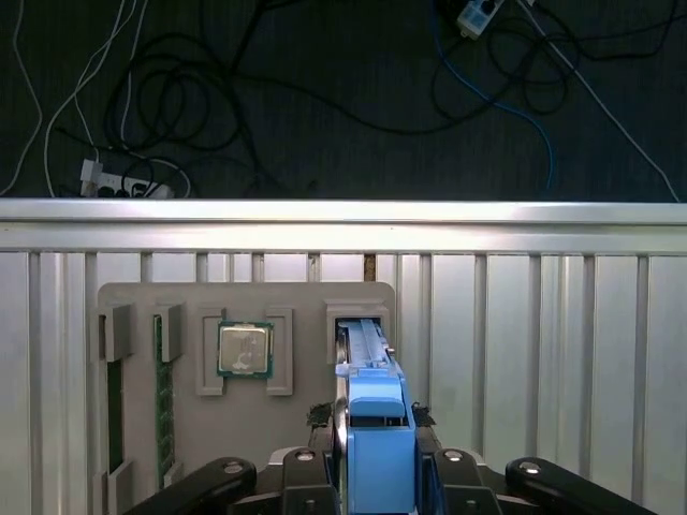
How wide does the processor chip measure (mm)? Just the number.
35
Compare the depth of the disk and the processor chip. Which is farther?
processor chip
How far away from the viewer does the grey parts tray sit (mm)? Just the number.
293
